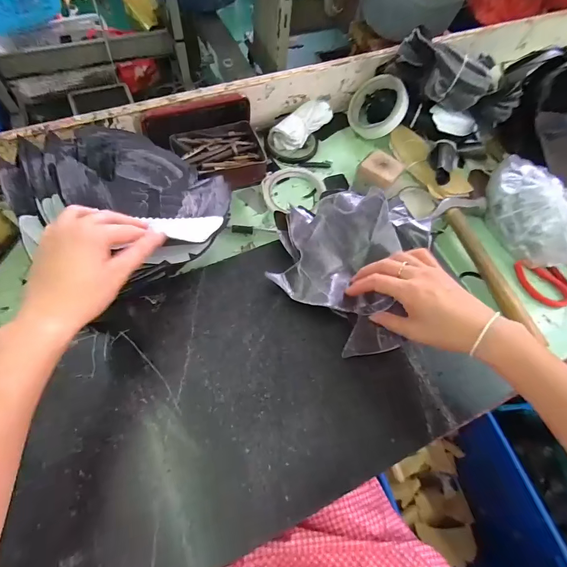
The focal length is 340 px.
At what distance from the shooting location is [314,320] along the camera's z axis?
0.413 meters

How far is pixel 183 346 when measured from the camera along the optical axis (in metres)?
0.386

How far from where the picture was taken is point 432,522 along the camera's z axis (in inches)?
29.87

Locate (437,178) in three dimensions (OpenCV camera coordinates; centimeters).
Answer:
(24.0, -16.3, 53.5)

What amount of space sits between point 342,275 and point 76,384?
320 mm

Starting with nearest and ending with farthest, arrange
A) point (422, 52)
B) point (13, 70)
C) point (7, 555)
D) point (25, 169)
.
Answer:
point (7, 555)
point (25, 169)
point (422, 52)
point (13, 70)

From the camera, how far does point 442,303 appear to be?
327mm

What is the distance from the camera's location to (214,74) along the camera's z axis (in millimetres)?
1802

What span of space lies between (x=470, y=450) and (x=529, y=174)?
586 millimetres

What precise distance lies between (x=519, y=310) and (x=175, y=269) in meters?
0.461

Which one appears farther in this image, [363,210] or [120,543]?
[363,210]

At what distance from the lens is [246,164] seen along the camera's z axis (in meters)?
0.511

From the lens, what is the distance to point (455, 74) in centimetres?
51.6

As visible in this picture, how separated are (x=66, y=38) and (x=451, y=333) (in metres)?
2.468

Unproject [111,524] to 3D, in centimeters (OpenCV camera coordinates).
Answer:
(-16.0, 22.3, 30.9)

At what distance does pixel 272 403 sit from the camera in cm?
36.6

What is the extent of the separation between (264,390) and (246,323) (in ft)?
0.263

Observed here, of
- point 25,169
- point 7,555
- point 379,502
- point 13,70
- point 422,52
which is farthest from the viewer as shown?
point 13,70

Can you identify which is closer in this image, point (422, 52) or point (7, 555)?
point (7, 555)

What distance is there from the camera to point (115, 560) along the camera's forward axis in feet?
0.978

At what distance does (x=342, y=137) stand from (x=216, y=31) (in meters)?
1.571

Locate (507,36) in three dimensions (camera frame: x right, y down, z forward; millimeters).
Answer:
(419, -462, 645)

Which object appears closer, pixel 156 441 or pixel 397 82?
pixel 156 441
